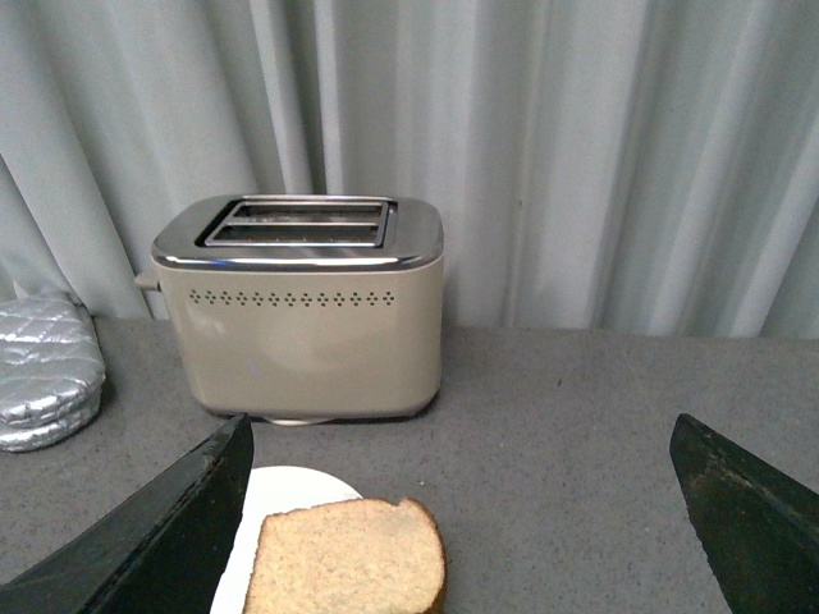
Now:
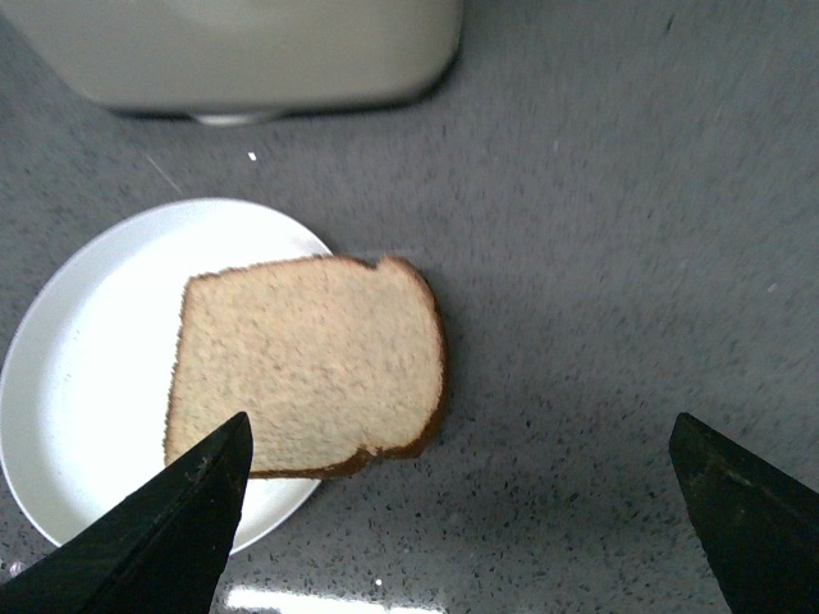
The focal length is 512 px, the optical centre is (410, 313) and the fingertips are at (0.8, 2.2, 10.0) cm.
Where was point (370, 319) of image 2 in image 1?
[395, 536]
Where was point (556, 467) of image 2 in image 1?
out of view
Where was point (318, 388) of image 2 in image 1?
[360, 581]
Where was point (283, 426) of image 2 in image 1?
[334, 609]
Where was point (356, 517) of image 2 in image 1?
out of view
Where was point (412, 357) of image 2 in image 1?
[423, 558]
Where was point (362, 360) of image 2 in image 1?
[390, 561]
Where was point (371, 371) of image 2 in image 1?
[397, 568]
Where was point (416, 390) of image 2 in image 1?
[427, 578]
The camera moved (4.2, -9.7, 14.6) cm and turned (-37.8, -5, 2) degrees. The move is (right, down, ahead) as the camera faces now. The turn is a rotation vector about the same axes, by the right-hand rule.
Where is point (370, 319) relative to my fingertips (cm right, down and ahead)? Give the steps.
Match in image 1: (395, 536)
Lens distortion: small
With the camera's turn undone = (395, 536) rotated by (37.8, 5, -2) degrees = (442, 182)
Parallax in y = 182 - 319 = -137 px
Pixels from centre = 182 - 313 = -131 px
Depth = (focal length · move down - pixels from centre · move ahead) / parallax = (512 · (-9.7) - (-131) · 14.6) / (-137) = (-4966.4 - (-1912.6)) / (-137) = -3053.8 / (-137) = 22.3 cm
Right of the camera = (x - centre x) · depth / focal length = (370 - 410) · 22.3 / 512 = -1.7 cm
Down from the camera = (y - centre y) · depth / focal length = (319 - 313) · 22.3 / 512 = 0.3 cm
From the fingertips = (right, down, depth) - fingertips = (-1.7, 0.3, 22.3) - (0.8, 2.2, 10.0) = (-2.5, -1.9, 12.3) cm
Would closing now pinch that exact spot? no
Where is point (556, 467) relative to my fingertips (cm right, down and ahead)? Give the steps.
Match in image 1: out of view, so can't triangulate
Depth by eye ≈ 23.2 cm
Right of the camera = (x - centre x) · depth / focal length = (556 - 410) · 23.2 / 512 = 6.6 cm
Down from the camera = (y - centre y) · depth / focal length = (467 - 313) · 23.2 / 512 = 7.0 cm
From the fingertips = (right, down, depth) - fingertips = (6.6, 7.0, 23.2) - (0.8, 2.2, 10.0) = (5.8, 4.8, 13.2) cm
Would closing now pinch that exact spot? no
